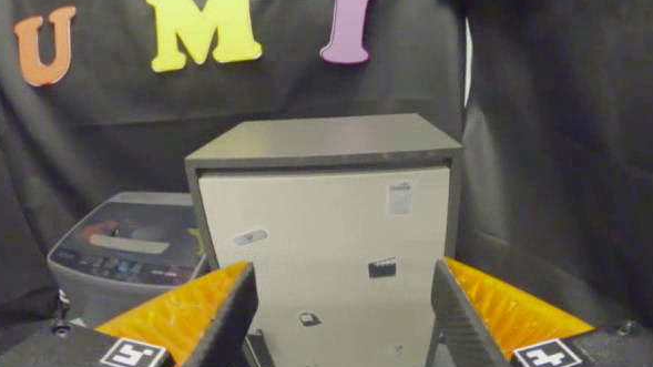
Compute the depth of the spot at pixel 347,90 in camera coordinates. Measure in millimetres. Around 1043 mm.
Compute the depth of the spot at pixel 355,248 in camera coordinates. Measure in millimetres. Around 548 mm.
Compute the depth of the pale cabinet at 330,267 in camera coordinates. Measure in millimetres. Around 565 mm.
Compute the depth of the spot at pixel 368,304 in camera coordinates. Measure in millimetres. Around 604 mm.
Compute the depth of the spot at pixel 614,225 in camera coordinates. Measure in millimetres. Around 509 mm.
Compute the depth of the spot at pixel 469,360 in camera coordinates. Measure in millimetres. Around 97 mm.
